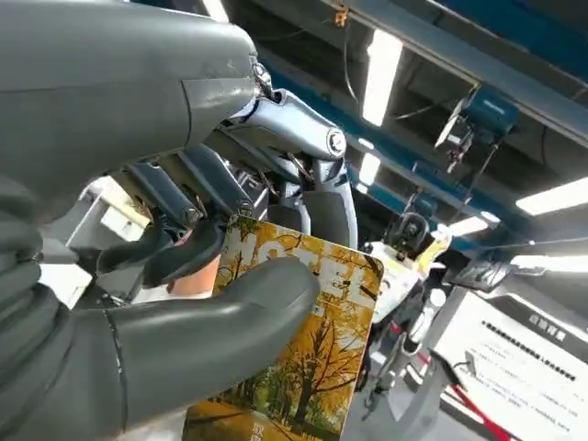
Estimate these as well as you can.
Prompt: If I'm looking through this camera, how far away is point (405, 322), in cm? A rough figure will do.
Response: It's about 228 cm away.

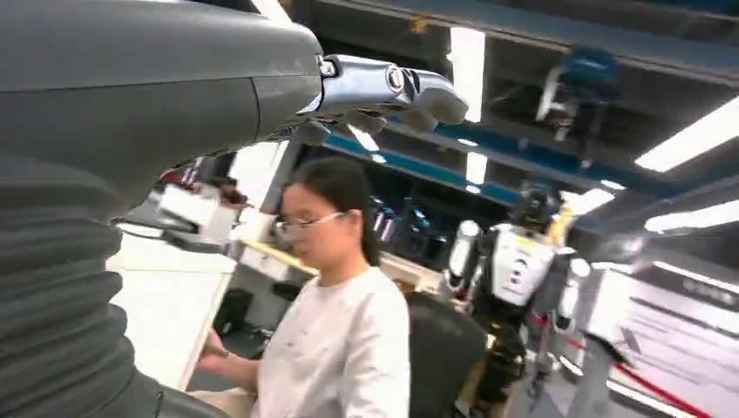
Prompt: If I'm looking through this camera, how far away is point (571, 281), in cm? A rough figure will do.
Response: It's about 207 cm away.

